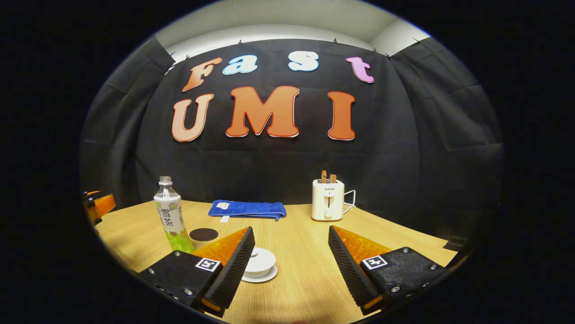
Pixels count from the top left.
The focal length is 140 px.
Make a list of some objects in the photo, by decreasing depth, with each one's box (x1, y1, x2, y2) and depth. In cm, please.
- orange letter: [328, 91, 355, 140]; 72.4 cm
- pink letter: [346, 57, 374, 83]; 71.0 cm
- light blue letter: [288, 51, 318, 71]; 68.8 cm
- orange letter: [226, 86, 299, 137]; 67.1 cm
- light blue letter: [223, 55, 257, 75]; 66.6 cm
- orange letter: [172, 94, 214, 142]; 63.9 cm
- blue towel: [208, 200, 286, 221]; 57.9 cm
- white toaster: [312, 180, 345, 221]; 48.9 cm
- dark round coaster: [189, 228, 218, 241]; 33.1 cm
- white lidded bowl: [244, 248, 276, 277]; 17.6 cm

